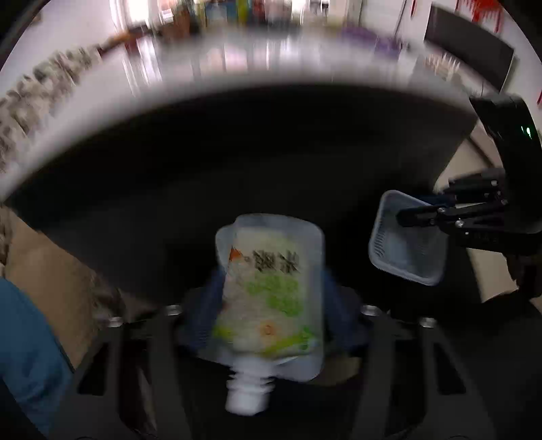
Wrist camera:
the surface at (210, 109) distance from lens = 11.4 centimetres
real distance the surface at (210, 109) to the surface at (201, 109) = 0.6 centimetres
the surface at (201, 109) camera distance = 11.1 centimetres
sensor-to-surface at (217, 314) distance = 9.1 centimetres
